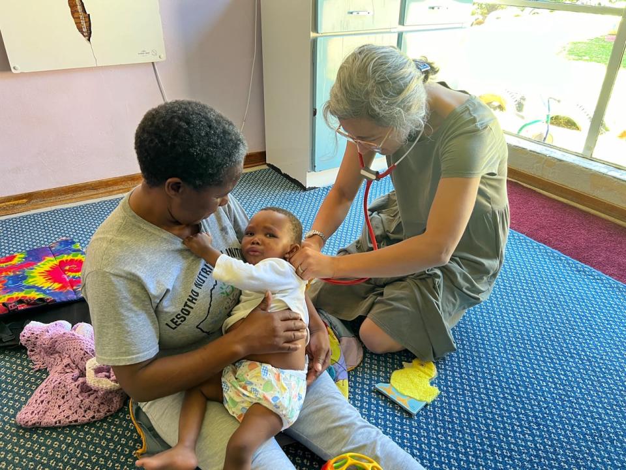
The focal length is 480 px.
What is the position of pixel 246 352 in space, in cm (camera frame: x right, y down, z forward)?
(-15, 26, 107)

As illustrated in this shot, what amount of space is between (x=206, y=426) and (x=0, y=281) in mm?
1209

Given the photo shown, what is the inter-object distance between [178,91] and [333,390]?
2070 mm

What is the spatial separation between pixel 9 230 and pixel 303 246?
178 centimetres

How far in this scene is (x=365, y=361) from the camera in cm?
164

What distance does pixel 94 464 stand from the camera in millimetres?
1286

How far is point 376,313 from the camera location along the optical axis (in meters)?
1.62

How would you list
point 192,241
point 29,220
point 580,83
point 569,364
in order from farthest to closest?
point 580,83, point 29,220, point 569,364, point 192,241

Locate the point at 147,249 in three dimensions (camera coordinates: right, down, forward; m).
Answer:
(-0.33, 0.03, 0.95)

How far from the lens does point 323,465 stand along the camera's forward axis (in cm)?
116

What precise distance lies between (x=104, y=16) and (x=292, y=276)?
1938mm

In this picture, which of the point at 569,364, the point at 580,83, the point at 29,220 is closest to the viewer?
the point at 569,364

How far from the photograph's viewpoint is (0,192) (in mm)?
2508

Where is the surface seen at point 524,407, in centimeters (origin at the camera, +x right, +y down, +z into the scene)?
(65, 53, 150)

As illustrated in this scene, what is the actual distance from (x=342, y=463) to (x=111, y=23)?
2307mm

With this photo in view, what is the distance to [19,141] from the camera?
8.04ft

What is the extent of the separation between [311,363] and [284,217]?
1.30ft

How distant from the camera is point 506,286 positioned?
206 centimetres

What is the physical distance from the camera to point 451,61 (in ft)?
9.82

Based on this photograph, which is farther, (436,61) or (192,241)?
(436,61)

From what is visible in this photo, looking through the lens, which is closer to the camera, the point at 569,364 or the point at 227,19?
the point at 569,364

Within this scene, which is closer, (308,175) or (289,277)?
(289,277)

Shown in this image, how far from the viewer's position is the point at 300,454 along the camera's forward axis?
1.31 metres
